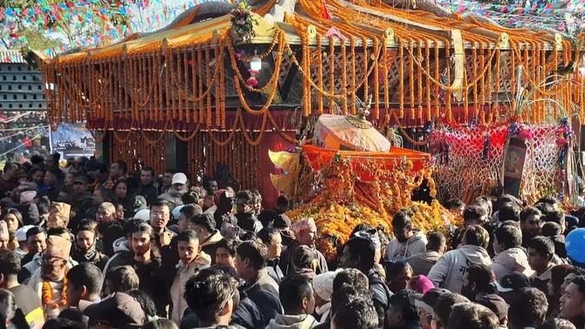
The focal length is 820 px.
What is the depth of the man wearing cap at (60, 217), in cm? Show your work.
Edges: (58, 201), (58, 227)
Physical span ~ 23.6 cm
Span in pixels = 227 - 201 = 26 px
Distance from the camera = focal length * physical span / span in pixels = 820 * 23.6 / 26 = 744.3 cm
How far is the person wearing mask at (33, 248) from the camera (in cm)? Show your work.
Edges: (33, 226), (26, 264)
Physical span ~ 28.1 cm
Span in pixels = sqrt((33 - 26)**2 + (264 - 226)**2) = 39 px
Distance from the camera = focal length * physical span / span in pixels = 820 * 28.1 / 39 = 590.8 cm
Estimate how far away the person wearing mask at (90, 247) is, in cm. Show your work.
Edges: (90, 219), (90, 263)
Physical span ~ 32.7 cm
Span in pixels = 263 - 219 = 44 px
Distance from the camera = focal length * physical span / span in pixels = 820 * 32.7 / 44 = 609.4 cm
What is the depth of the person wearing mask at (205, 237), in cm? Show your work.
Edges: (190, 218), (214, 261)
Physical span ~ 35.6 cm
Span in pixels = sqrt((214 - 190)**2 + (261 - 218)**2) = 49 px
Distance from the camera = focal length * physical span / span in pixels = 820 * 35.6 / 49 = 595.8 cm
